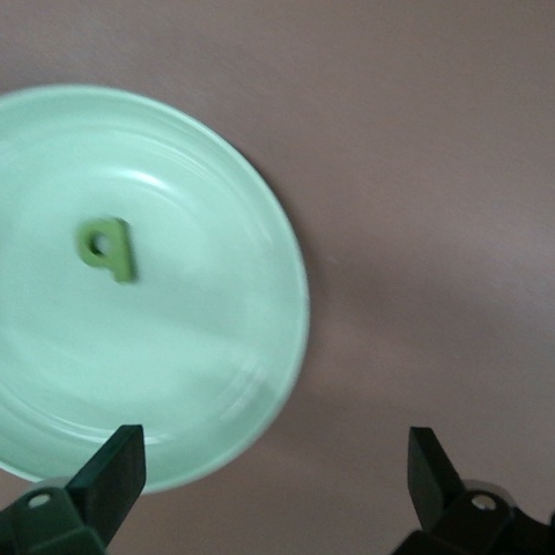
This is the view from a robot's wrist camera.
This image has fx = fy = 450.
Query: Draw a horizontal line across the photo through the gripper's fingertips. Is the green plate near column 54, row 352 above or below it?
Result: above
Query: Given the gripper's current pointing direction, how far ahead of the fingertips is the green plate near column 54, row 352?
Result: ~74 millimetres
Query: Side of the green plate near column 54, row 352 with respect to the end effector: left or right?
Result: left
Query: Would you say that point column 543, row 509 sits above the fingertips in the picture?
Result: no
